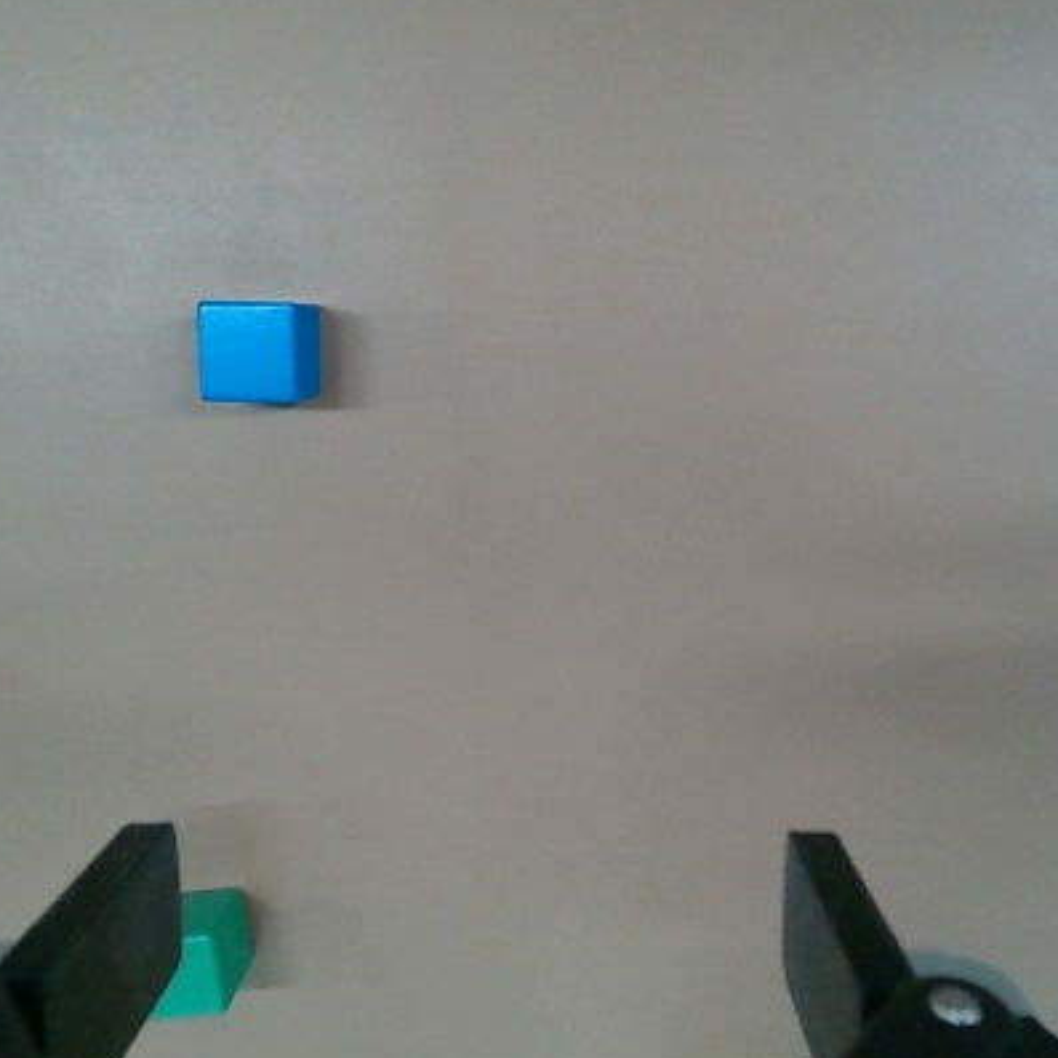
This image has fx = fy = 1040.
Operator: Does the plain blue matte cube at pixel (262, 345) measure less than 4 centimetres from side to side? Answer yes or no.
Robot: no
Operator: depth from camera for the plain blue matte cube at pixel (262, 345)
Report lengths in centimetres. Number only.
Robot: 51.1
